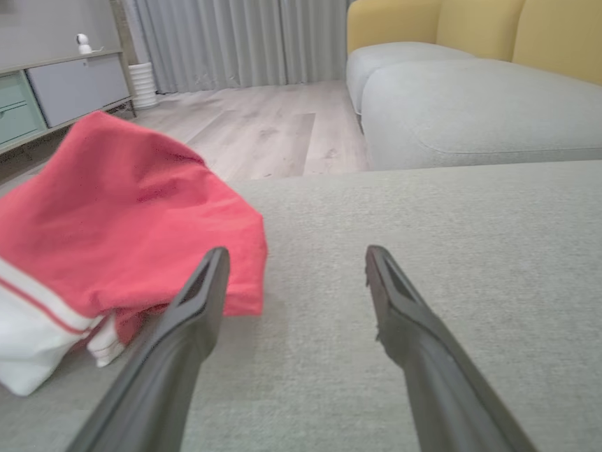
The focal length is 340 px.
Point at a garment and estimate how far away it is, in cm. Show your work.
Pixel: (76, 262)
Opposite edges: (35, 175), (102, 365)
Apparent size = √((102 - 35)² + (365 - 175)²) = 201 px
Real size ≈ 11.8 cm
Distance from the camera = focal length × real size / apparent size = 340 × 11.8 / 201 = 20.0 cm
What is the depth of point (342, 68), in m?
3.332
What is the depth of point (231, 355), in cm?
20.3
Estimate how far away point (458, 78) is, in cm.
96.4
